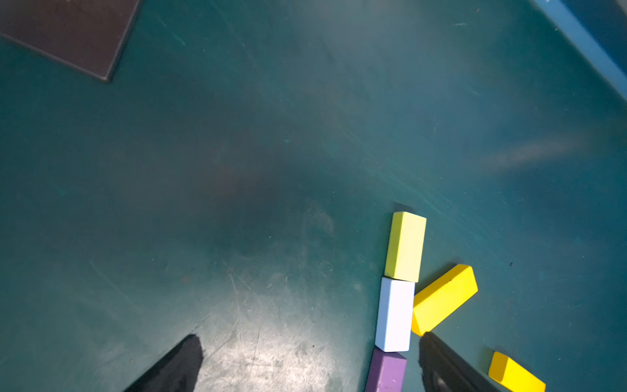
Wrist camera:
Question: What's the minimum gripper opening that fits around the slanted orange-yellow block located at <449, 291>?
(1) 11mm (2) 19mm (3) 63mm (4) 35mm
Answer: 4

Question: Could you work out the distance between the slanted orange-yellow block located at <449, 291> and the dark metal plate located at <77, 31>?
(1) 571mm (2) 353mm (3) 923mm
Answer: 2

